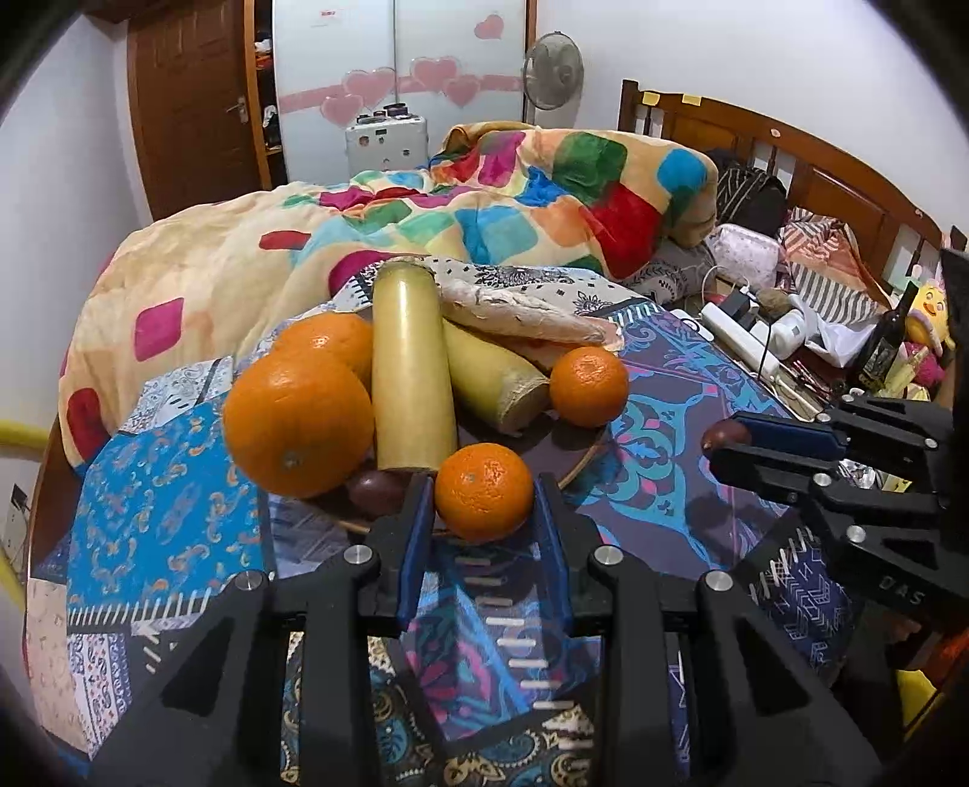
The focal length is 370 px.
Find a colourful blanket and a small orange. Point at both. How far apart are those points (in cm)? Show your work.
Colourful blanket: pixel (197, 285), depth ≈ 38.1 cm
Small orange: pixel (482, 487), depth ≈ 11.0 cm
Difference in the image plane ≈ 42.9 cm
Depth difference = 38.1 − 11.0 = 27.1 cm
Distance = √(difference in the image plane² + depth difference²) = √(42.9² + 27.1²) = 50.7 cm
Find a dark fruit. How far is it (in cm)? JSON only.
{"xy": [728, 430], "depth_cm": 12.7}
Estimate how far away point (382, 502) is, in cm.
13.7
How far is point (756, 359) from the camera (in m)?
0.49
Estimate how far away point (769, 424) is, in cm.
12.1
